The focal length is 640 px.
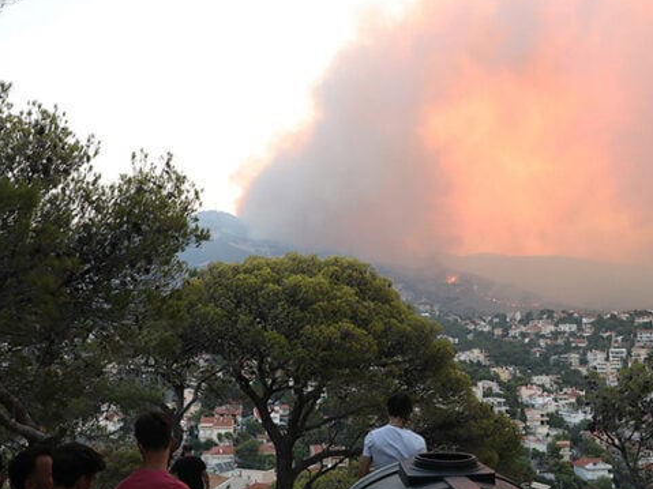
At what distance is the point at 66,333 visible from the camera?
9.61 meters

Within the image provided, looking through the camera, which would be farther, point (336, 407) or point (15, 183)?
point (336, 407)

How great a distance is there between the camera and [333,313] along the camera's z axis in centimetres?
1799

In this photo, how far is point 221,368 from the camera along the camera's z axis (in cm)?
1797

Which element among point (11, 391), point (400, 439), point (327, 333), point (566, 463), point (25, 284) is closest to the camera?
point (400, 439)

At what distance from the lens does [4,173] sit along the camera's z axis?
9.98 metres

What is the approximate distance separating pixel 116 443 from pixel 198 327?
4570 mm

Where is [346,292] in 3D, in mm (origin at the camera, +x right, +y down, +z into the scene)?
(600, 1398, 18577)

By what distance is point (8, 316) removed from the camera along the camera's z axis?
27.8ft

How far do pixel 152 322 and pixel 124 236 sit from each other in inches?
59.6

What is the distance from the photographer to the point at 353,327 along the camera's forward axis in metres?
17.5

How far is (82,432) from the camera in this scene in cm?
1637

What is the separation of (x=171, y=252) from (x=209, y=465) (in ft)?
202

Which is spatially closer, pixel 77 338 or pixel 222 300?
pixel 77 338

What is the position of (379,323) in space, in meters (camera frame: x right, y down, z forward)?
(1.52, 2.27, 18.20)

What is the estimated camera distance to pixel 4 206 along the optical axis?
837 centimetres

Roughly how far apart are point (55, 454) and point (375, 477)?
3.14 m

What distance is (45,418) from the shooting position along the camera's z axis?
11.8 metres

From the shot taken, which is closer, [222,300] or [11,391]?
[11,391]

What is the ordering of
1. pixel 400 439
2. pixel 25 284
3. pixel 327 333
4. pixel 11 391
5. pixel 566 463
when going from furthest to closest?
1. pixel 566 463
2. pixel 327 333
3. pixel 11 391
4. pixel 25 284
5. pixel 400 439

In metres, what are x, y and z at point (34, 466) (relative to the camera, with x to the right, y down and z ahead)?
(-1.81, 1.39, 4.00)

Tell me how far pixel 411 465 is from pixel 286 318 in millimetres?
12514

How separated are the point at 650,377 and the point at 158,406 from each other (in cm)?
1474
